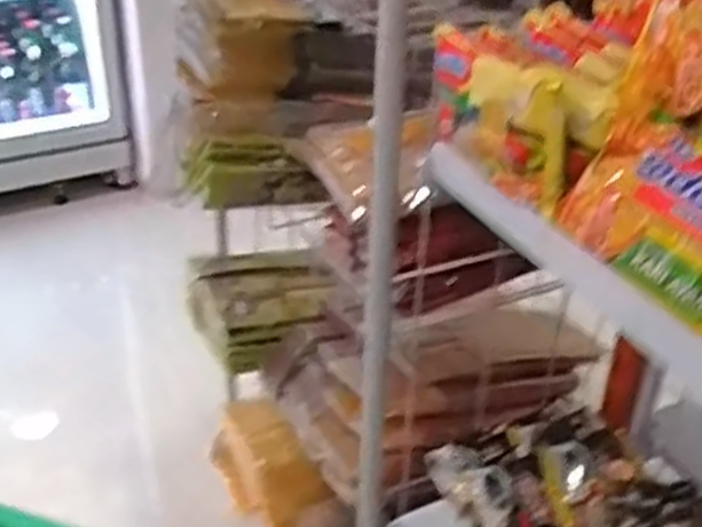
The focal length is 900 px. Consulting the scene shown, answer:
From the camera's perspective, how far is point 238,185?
2.946 feet

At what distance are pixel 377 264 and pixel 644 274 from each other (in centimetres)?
31.3

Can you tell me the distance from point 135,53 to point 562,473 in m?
1.659

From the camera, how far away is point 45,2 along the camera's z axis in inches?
87.11

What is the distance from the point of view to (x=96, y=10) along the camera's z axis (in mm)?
2137

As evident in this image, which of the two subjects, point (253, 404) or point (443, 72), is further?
point (253, 404)

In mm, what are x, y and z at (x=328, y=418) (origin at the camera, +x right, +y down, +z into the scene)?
(-25, 172, 998)

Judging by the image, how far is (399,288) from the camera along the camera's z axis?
2.692ft

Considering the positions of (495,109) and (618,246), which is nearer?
(618,246)

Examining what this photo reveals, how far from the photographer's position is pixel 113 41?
2.186 m

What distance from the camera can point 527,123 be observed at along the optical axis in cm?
54.3

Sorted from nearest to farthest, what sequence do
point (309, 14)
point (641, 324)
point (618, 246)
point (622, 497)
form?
point (618, 246), point (622, 497), point (309, 14), point (641, 324)

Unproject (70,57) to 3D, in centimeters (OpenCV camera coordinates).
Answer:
(-68.8, -50.6, 226.2)

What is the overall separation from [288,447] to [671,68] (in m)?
0.873

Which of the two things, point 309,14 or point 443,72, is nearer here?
point 443,72

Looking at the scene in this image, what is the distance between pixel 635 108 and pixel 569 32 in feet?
0.360

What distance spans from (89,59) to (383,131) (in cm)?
172.4

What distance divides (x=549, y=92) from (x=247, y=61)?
0.462 m

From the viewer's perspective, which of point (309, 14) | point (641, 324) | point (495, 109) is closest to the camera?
point (495, 109)

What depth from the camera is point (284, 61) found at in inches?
37.22

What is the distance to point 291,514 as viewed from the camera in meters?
1.231

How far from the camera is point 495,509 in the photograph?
33.07 inches

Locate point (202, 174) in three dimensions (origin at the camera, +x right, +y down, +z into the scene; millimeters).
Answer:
(-151, -90, 927)
